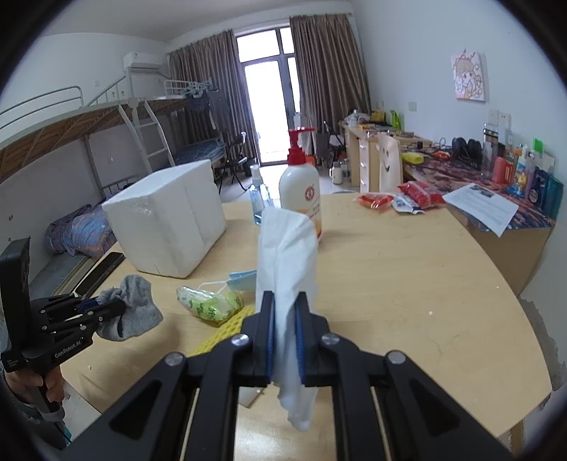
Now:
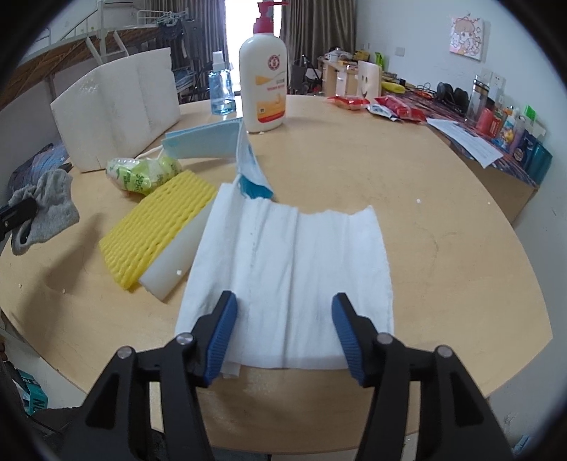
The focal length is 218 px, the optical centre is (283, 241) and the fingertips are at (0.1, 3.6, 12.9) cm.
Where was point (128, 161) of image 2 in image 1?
[199, 292]
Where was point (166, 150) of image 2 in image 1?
[230, 286]
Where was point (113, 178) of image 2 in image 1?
[186, 306]
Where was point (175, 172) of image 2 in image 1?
[240, 306]
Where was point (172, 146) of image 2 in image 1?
[235, 284]
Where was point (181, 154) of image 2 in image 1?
[242, 288]
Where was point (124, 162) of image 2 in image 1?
[195, 292]
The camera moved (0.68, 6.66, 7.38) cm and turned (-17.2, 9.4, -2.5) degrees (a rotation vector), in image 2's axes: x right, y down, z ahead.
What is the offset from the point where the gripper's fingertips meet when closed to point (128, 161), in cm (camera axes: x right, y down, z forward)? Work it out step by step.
In image 1: (199, 292)
Lens distortion: too large to triangulate
Depth ~ 16.8 cm
Right of the camera ~ -15.7 cm
Down from the camera ~ -8.2 cm
Offset = (right, down, depth) - fingertips = (-15.7, -8.2, 16.8) - (0.1, 3.6, 12.9) = (-15.8, -11.8, 3.9) cm
Between the fingers? no
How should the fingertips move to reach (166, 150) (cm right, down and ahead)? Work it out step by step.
In image 1: (230, 286)
Lens distortion: too large to triangulate
Depth ~ 18.6 cm
Right of the camera ~ -12.0 cm
Down from the camera ~ -9.4 cm
Offset = (right, down, depth) - fingertips = (-12.0, -9.4, 18.6) - (0.1, 3.6, 12.9) = (-12.1, -13.0, 5.7) cm
Between the fingers? no
